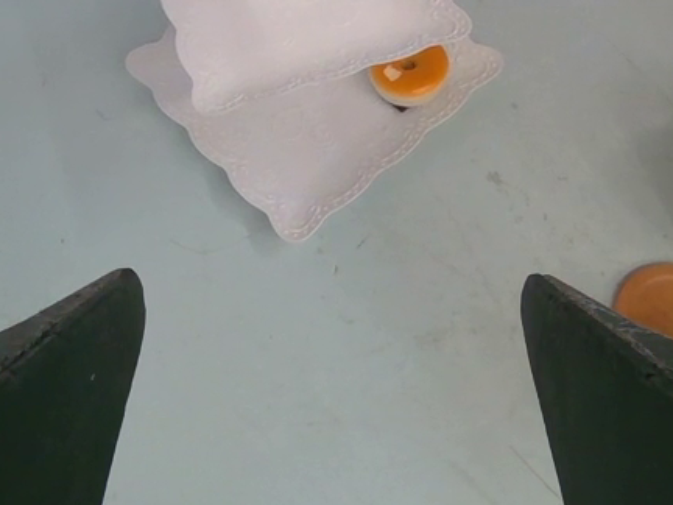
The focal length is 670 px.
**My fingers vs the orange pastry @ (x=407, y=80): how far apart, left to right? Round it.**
Estimate: 6 centimeters right.

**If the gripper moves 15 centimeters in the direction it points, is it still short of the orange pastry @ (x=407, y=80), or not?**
yes

